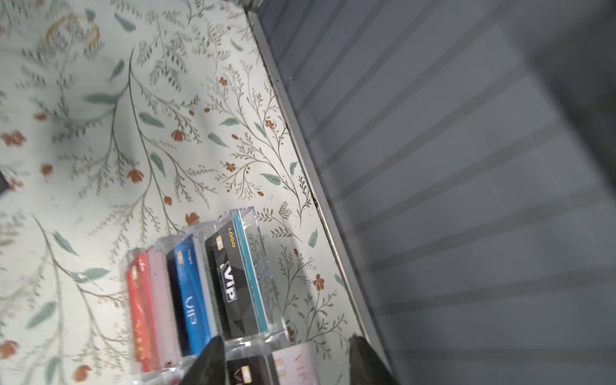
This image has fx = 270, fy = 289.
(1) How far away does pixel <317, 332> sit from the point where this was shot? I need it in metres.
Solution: 0.334
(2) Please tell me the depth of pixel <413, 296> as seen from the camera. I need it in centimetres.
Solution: 36.4
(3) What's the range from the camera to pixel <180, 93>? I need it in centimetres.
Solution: 36.4
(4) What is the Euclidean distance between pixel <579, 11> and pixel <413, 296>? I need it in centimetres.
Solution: 30.2
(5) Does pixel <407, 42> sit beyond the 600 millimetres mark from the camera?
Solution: no
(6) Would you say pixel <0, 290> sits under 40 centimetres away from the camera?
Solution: yes
